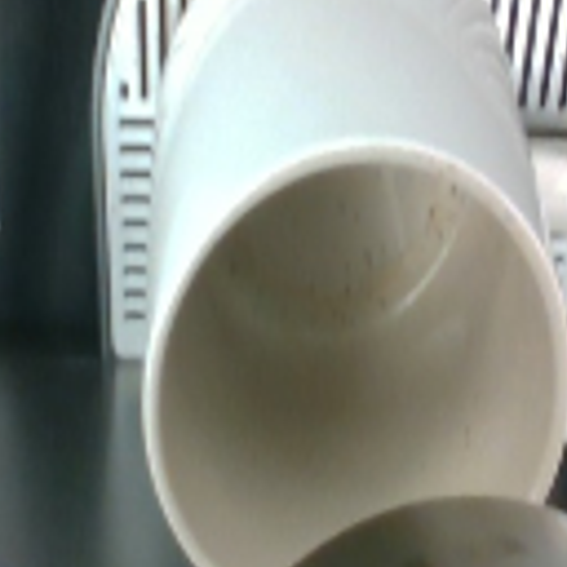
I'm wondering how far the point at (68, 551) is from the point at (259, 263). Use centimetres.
~8.0 centimetres
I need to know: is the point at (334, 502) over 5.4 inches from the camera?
yes
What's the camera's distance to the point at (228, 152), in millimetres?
Maybe 236 millimetres.
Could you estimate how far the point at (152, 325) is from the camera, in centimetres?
23.6 centimetres or so.
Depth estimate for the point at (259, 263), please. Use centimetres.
32.6 centimetres.
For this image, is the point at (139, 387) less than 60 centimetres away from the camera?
yes
